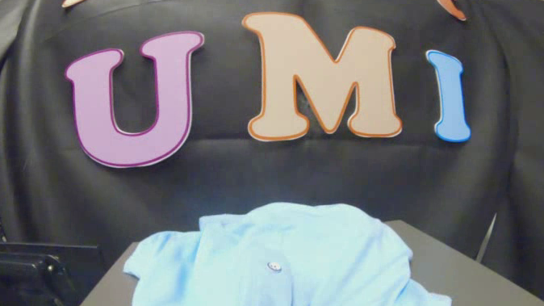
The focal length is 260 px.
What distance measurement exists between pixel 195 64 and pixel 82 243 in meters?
0.512

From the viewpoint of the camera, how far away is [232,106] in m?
0.490

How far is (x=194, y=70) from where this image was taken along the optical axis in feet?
1.549

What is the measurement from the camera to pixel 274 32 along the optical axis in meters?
0.479

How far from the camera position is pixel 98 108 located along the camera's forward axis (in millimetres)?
457

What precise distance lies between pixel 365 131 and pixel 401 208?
229 mm

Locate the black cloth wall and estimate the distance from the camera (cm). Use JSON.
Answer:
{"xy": [232, 188], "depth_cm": 50.4}

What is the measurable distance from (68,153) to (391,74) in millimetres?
718

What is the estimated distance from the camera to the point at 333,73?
50.3cm

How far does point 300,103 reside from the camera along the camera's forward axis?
19.83 inches

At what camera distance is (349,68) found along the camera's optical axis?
50.7cm

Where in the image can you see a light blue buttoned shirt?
[313,276]

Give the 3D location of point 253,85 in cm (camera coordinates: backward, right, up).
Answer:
(-48.9, -3.5, 15.0)

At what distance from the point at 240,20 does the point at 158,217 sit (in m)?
0.488

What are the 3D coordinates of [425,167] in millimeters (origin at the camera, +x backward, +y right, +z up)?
(-563, 368, -19)

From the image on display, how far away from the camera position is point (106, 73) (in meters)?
0.450
